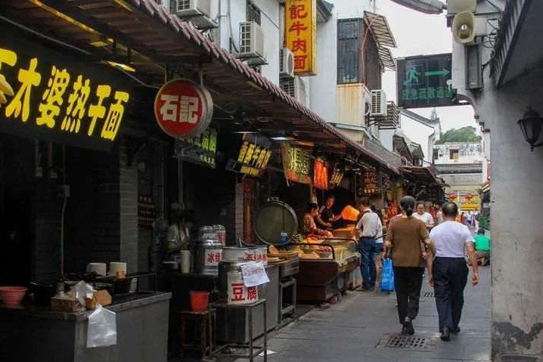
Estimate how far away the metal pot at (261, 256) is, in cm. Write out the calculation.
Edge pixels: (263, 245), (264, 265)
Physical span ~ 26.4 cm
Span in the image = sqrt((264 - 263)**2 + (265 - 245)**2) = 20 px
Focal length ~ 580 px
Distance = focal length * physical span / span in the image = 580 * 26.4 / 20 = 765.6 cm
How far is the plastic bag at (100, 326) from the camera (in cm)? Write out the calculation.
Edge pixels: (100, 305), (100, 347)
Physical span ~ 33.0 cm
Span in the image = 347 - 305 = 42 px
Distance = focal length * physical span / span in the image = 580 * 33.0 / 42 = 455.7 cm
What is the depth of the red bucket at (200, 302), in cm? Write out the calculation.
Edge pixels: (199, 291), (199, 311)
Physical span ~ 24.1 cm
Span in the image = 311 - 291 = 20 px
Distance = focal length * physical span / span in the image = 580 * 24.1 / 20 = 698.9 cm
